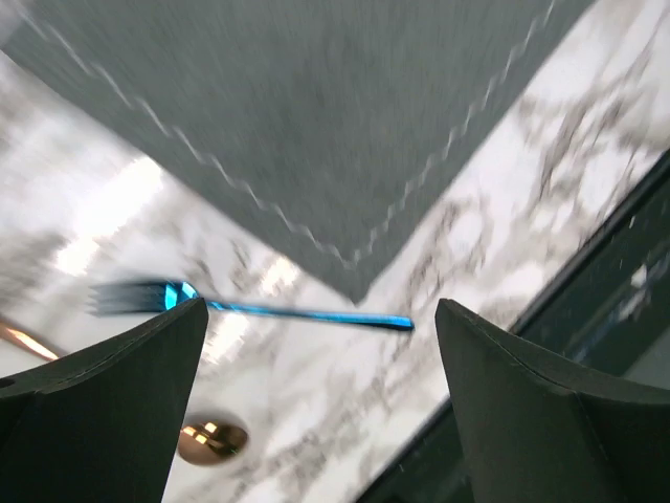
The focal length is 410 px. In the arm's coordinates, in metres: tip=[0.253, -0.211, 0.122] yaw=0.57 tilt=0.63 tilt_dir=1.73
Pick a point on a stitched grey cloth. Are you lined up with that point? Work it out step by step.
Stitched grey cloth: at (321, 102)
Where the gripper would land if lowered vertically: (272, 229)
Error right in the picture ≈ 0.034 m
Error up in the picture ≈ 0.078 m
Picture right, in the arm's axes = (cos(yaw), sin(yaw)) = (cos(0.57), sin(0.57)) = (0.842, 0.540)
Picture up, in the arm's axes = (-sin(yaw), cos(yaw)) = (-0.540, 0.842)
Move = error right × picture right + error up × picture up = 0.034 × (0.842, 0.540) + 0.078 × (-0.540, 0.842) = (-0.013, 0.084) m
Target = tip + move = (0.253, -0.211) + (-0.013, 0.084) = (0.240, -0.127) m
Distance to move = √((-0.013)² + 0.084²) = 0.085 m
Lined up (within 0.02 m)? 0.085 ≥ 0.02, so no
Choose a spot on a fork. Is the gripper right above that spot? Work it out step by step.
Fork: at (148, 296)
Where the gripper would land if lowered vertically: (272, 229)
Error right in the picture ≈ -0.080 m
Error up in the picture ≈ -0.036 m
Picture right, in the arm's axes = (cos(yaw), sin(yaw)) = (cos(0.57), sin(0.57)) = (0.842, 0.540)
Picture up, in the arm's axes = (-sin(yaw), cos(yaw)) = (-0.540, 0.842)
Move = error right × picture right + error up × picture up = -0.080 × (0.842, 0.540) + (-0.036) × (-0.540, 0.842) = (-0.048, -0.074) m
Target = tip + move = (0.253, -0.211) + (-0.048, -0.074) = (0.205, -0.285) m
Distance to move = √((-0.048)² + (-0.074)²) = 0.088 m
Lined up (within 0.02 m)? 0.088 ≥ 0.02, so no
